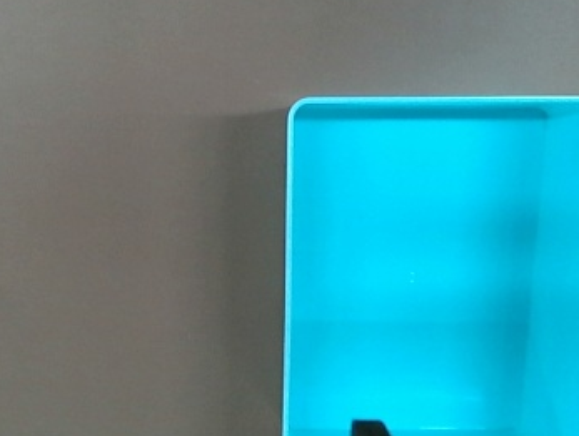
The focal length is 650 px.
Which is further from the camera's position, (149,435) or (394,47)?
(149,435)

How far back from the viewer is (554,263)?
1.908 ft

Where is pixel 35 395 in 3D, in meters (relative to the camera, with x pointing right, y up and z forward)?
(-0.238, -0.166, 0.586)

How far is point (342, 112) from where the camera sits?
0.56m

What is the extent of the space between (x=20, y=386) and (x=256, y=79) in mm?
357

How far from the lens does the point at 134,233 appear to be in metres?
0.56

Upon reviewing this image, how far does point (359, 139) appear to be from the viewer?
22.25 inches

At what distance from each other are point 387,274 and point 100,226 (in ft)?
0.85

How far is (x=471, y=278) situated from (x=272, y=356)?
0.629ft

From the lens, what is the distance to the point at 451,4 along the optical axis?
0.55m

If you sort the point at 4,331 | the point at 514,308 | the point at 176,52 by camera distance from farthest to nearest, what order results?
1. the point at 514,308
2. the point at 4,331
3. the point at 176,52

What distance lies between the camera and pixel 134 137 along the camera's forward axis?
546mm

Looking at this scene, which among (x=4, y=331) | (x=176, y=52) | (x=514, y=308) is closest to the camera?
(x=176, y=52)

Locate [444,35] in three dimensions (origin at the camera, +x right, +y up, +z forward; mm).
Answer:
(128, 153, 554)

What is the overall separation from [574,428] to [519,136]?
0.805 ft

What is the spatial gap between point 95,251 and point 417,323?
0.978 feet

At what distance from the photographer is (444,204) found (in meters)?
0.59

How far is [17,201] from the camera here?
547mm

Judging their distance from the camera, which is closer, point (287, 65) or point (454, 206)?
point (287, 65)

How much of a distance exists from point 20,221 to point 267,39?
0.881ft

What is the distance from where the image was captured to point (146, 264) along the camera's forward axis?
1.872 feet

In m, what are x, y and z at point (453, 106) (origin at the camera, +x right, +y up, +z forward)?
(0.132, 0.092, 0.544)

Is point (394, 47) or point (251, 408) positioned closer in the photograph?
point (394, 47)
